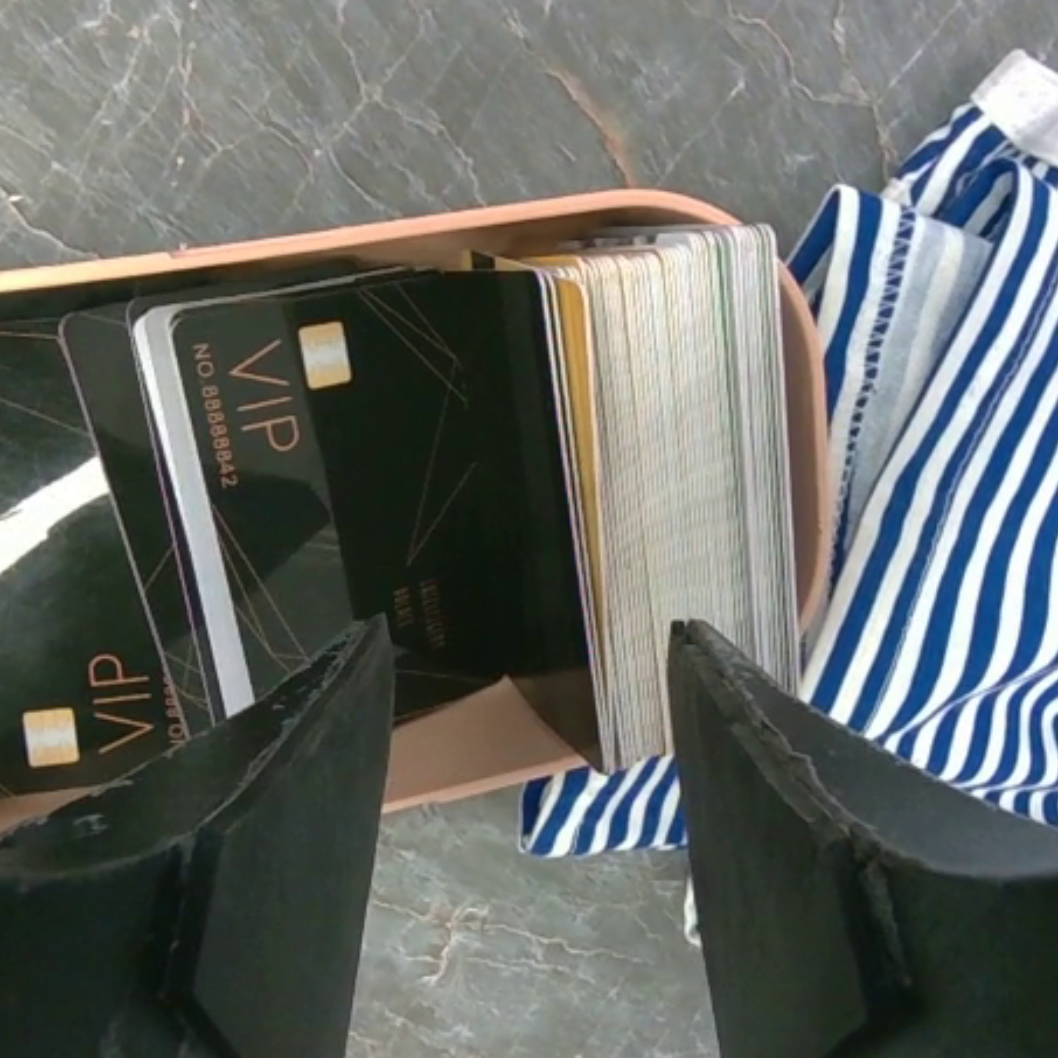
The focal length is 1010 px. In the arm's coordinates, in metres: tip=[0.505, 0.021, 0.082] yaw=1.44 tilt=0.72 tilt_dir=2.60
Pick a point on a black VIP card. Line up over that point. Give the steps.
Black VIP card: pixel (31, 704)
Spot straight below the gripper: (441, 550)
Offset right in the picture ≈ -0.077 m
Offset up in the picture ≈ -0.023 m
Picture right, in the arm's axes = (cos(yaw), sin(yaw)) = (cos(1.44), sin(1.44)) = (0.130, 0.991)
Picture up, in the arm's axes = (-sin(yaw), cos(yaw)) = (-0.991, 0.130)
Move = offset right × picture right + offset up × picture up = -0.077 × (0.130, 0.991) + (-0.023) × (-0.991, 0.130) = (0.013, -0.079) m
Target = tip + move = (0.505, 0.021) + (0.013, -0.079) = (0.518, -0.058) m
Distance to move = √(0.013² + (-0.079)²) = 0.080 m
Lined up before the move (within 0.02 m)? 0.080 ≥ 0.02, so no
